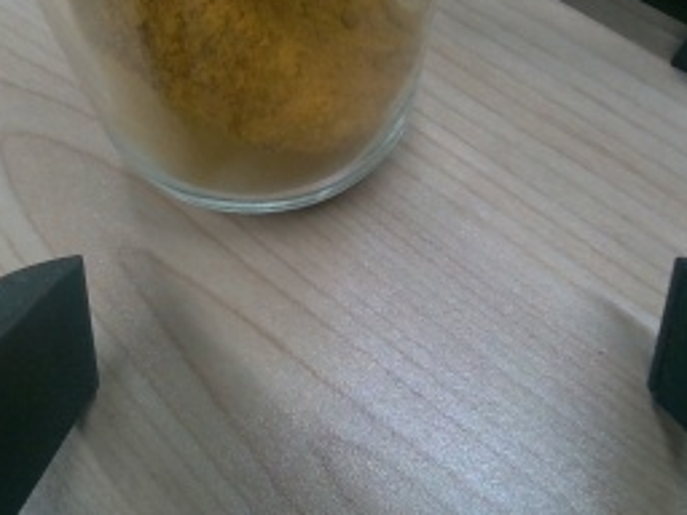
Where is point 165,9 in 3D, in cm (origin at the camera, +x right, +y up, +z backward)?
(-2.0, 2.9, -6.5)

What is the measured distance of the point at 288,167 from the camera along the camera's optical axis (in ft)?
0.303

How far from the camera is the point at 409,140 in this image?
117 millimetres

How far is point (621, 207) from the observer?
0.368ft

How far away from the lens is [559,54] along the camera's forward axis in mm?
129

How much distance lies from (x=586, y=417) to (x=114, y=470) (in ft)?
0.244

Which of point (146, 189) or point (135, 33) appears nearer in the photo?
point (135, 33)

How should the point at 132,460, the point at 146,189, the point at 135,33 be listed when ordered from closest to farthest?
the point at 135,33 → the point at 132,460 → the point at 146,189

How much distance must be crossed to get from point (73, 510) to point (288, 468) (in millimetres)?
33

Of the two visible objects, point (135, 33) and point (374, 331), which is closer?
point (135, 33)

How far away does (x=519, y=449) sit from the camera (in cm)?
9.3

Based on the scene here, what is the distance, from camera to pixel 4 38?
0.126 m

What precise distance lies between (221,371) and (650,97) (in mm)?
104

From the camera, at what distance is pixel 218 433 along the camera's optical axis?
3.62 inches

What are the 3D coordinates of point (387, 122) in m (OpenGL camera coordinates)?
(0.007, 0.023, -0.099)

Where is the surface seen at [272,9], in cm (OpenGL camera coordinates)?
(-0.8, 2.9, -6.7)

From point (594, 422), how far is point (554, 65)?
7.5 centimetres

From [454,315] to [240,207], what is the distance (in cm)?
4.2

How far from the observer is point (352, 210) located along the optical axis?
0.110m

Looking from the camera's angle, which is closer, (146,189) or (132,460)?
(132,460)

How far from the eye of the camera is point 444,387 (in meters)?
0.096

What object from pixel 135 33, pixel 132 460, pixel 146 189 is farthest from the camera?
pixel 146 189

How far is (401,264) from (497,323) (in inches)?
0.76
